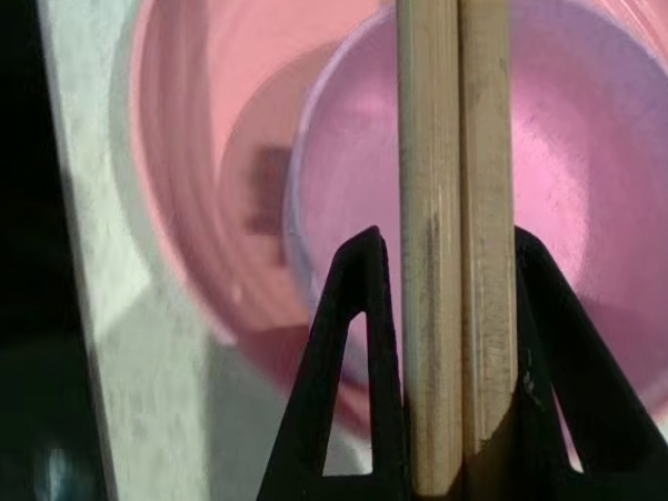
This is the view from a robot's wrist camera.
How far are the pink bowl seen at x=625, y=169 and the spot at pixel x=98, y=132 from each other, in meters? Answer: 0.157 metres.
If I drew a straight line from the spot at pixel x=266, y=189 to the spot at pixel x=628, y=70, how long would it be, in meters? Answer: 0.110 metres.
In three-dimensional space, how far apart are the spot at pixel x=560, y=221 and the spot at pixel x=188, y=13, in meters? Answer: 0.127 metres.
